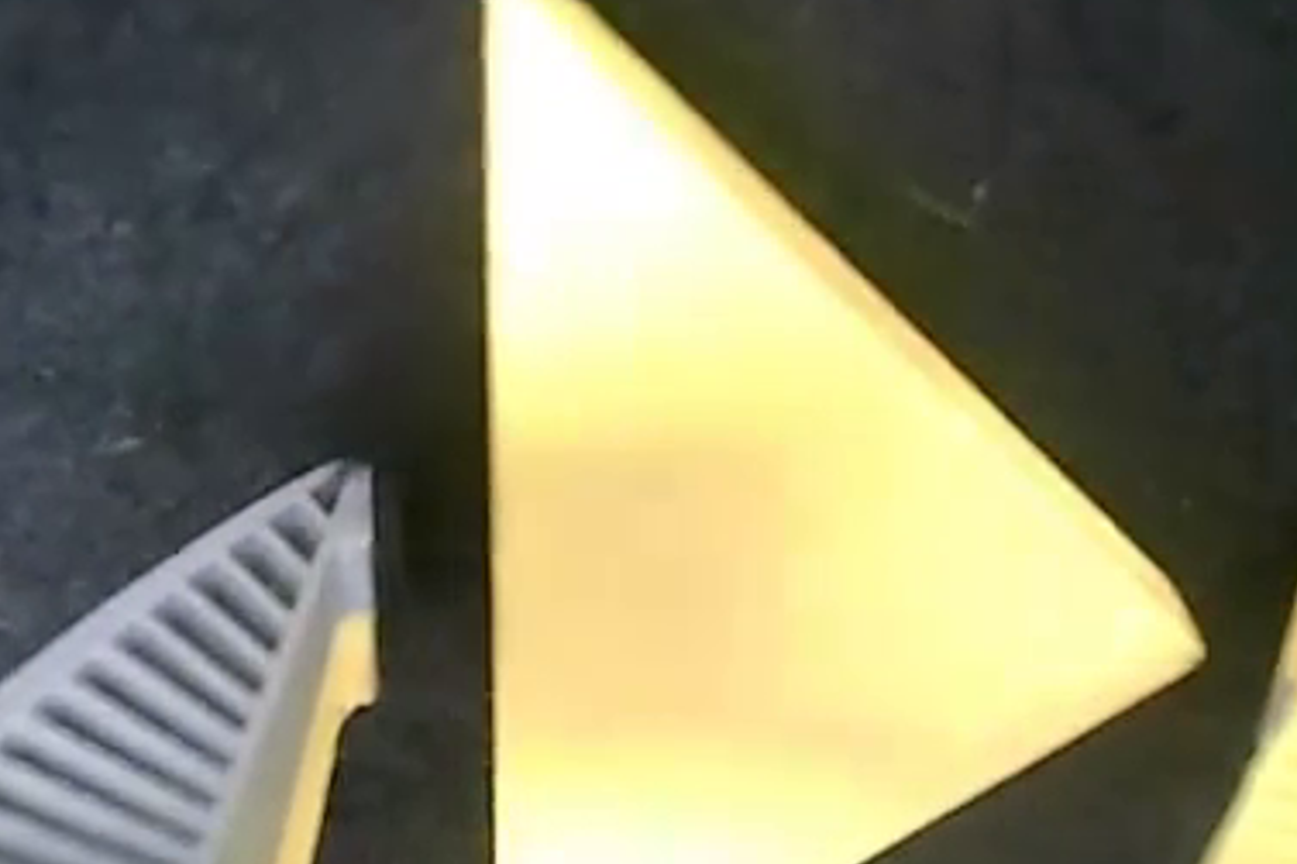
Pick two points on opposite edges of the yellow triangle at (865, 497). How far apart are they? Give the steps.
True size ≈ 3.9 cm
Edges: (493, 502), (1078, 495)
Apparent size = √((1078 − 493)² + (502 − 495)²) = 585 px
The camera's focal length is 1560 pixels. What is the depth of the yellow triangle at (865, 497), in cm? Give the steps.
Distance from the camera = focal length × true size / apparent size = 1560 × 3.9 / 585 = 10.4 cm
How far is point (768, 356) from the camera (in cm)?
9.8
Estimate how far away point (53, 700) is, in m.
0.096
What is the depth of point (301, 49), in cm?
9.4
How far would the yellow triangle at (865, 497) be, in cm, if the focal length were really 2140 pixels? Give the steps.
Distance from the camera = focal length × true size / apparent size = 2140 × 3.9 / 585 = 14.3 cm
